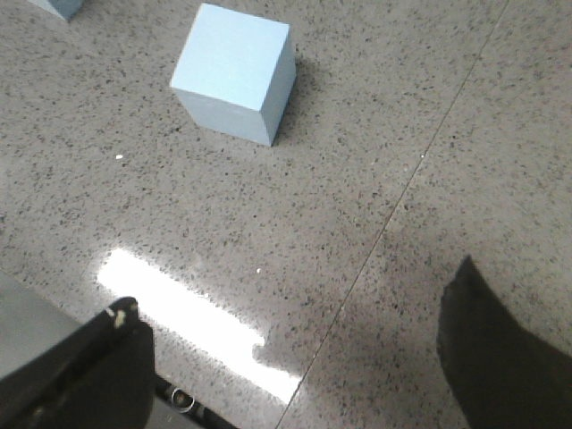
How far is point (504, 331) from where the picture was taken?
89 millimetres.
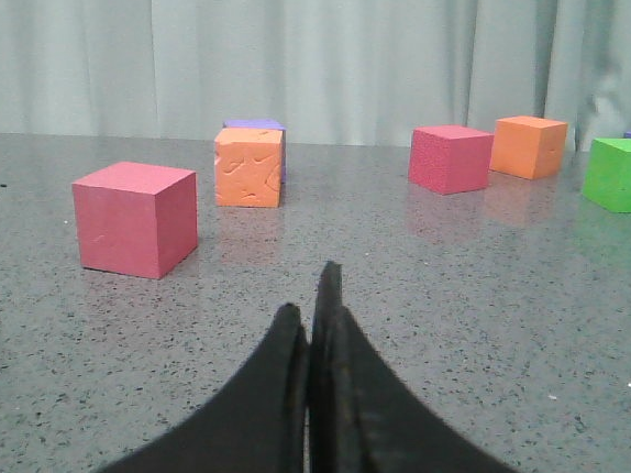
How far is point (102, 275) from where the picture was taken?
366 millimetres.
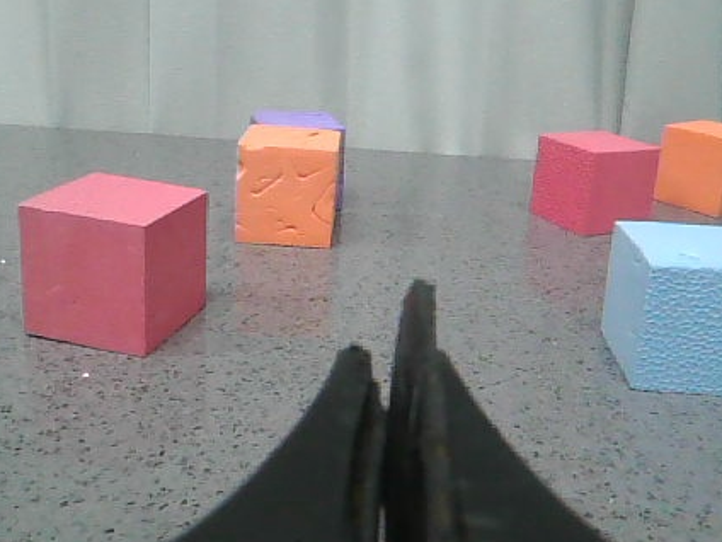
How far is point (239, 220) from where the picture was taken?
507 millimetres.
